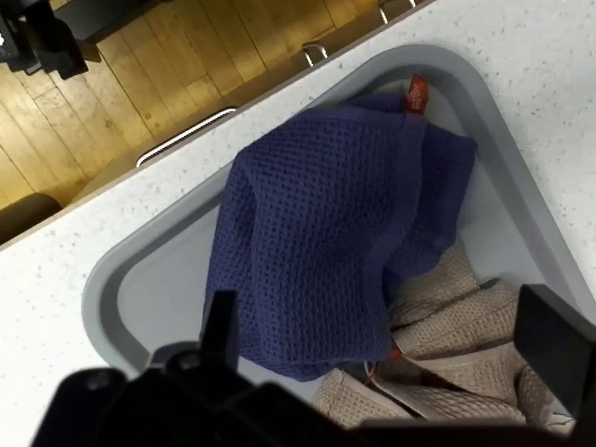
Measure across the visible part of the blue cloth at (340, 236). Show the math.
Real size ≈ 13.3 cm
Edges: (230, 173), (409, 276)
Apparent size = sqrt((409 - 230)^2 + (276 - 173)^2) = 207 px
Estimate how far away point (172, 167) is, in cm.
32.9
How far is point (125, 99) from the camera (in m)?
1.122
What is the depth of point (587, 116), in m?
0.359
